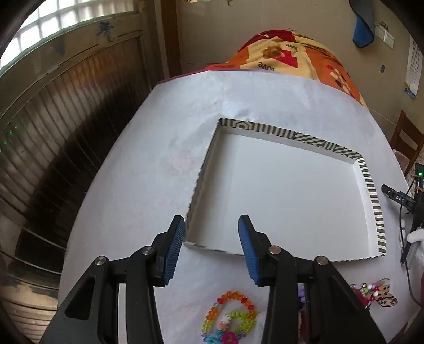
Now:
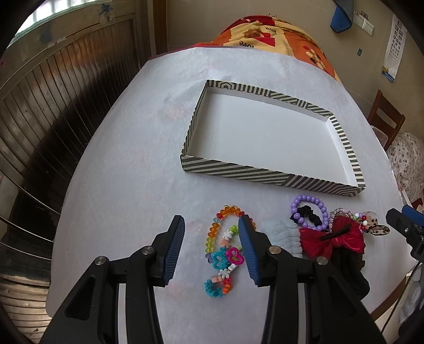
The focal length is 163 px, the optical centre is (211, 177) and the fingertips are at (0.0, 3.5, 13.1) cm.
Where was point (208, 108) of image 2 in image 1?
[219, 155]
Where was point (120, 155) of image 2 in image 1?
[119, 216]
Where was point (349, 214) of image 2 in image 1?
[362, 288]
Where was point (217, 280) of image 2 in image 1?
out of view
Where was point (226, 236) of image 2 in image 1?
[225, 321]
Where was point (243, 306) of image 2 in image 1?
out of view
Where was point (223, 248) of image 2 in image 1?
[220, 331]
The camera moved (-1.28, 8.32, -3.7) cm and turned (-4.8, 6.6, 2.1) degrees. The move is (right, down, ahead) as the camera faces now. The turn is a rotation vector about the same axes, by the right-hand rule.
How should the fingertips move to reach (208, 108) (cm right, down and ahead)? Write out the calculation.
In image 1: (219, 155)
Lens distortion: too large to triangulate
Depth ≈ 31.1 cm
Right of the camera ≈ -0.8 cm
Down from the camera ≈ -14.2 cm
Offset = (right, down, depth) − fingertips = (-0.8, -14.2, 31.1) − (0.0, 3.5, 13.1) = (-0.8, -17.7, 18.0) cm
Between the fingers? no
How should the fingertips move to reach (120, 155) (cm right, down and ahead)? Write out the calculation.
In image 1: (119, 216)
Lens distortion: too large to triangulate
Depth ≈ 23.8 cm
Right of the camera ≈ -15.0 cm
Down from the camera ≈ -3.6 cm
Offset = (right, down, depth) − fingertips = (-15.0, -3.6, 23.8) − (0.0, 3.5, 13.1) = (-15.0, -7.1, 10.7) cm
Between the fingers? no
